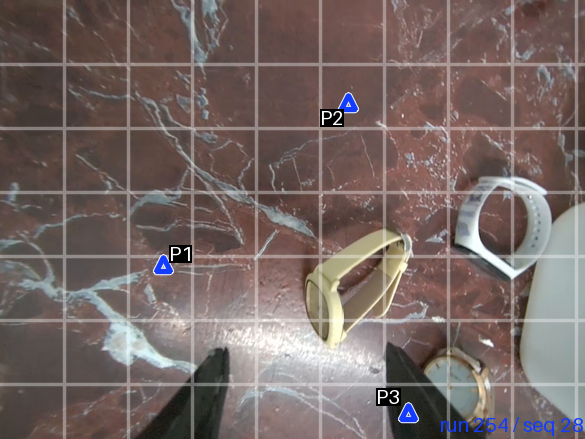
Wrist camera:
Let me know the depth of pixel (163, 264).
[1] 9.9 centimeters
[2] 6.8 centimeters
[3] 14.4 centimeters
[3]
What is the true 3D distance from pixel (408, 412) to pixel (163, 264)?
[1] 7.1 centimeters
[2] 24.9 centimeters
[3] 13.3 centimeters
[3]
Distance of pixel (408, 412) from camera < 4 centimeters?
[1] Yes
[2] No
[2]
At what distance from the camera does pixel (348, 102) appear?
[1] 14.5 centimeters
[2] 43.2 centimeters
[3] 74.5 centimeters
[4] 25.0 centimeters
[1]
